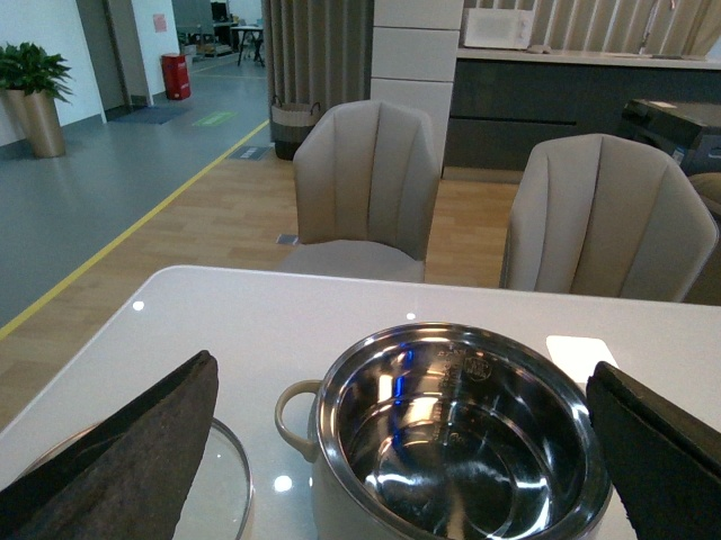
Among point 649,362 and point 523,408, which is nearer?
point 523,408

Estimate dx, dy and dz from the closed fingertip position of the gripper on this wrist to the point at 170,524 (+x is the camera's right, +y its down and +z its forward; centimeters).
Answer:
(-4.4, 2.5, -1.9)

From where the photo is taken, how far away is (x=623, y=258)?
1.154 metres

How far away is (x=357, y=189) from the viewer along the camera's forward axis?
154.1cm

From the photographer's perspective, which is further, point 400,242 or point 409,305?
point 400,242

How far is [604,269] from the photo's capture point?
117.5 centimetres

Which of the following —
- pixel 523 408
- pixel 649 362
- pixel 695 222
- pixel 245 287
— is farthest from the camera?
pixel 695 222

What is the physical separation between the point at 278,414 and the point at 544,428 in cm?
24.1

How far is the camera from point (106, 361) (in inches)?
24.61

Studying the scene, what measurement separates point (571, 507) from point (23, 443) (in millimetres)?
564

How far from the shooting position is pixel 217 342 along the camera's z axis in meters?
0.672

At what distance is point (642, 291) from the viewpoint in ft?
3.779

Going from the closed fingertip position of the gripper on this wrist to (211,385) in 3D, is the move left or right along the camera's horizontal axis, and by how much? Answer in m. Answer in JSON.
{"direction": "left", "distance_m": 0.041}

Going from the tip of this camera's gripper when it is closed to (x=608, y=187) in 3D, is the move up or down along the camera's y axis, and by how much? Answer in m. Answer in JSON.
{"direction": "up", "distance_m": 0.245}

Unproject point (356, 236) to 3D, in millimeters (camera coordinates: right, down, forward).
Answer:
(-9, -143, 1618)

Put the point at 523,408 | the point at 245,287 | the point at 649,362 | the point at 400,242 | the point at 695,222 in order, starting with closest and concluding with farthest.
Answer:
the point at 523,408 → the point at 649,362 → the point at 245,287 → the point at 695,222 → the point at 400,242

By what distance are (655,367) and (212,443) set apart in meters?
0.615

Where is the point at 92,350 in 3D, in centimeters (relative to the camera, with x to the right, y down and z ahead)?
(-38.5, 10.7, 64.5)

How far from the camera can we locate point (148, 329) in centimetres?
69.3

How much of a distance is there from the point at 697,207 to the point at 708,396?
2.103 feet

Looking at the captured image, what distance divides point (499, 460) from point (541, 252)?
0.809 m

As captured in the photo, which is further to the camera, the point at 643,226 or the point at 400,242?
the point at 400,242

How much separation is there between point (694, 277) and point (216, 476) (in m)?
1.140

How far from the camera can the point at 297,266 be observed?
1.452 m

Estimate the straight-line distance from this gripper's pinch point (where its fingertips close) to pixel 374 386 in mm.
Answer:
341

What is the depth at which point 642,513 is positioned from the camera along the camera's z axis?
0.272 feet

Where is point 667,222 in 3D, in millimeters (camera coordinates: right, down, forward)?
(750, -132, 1084)
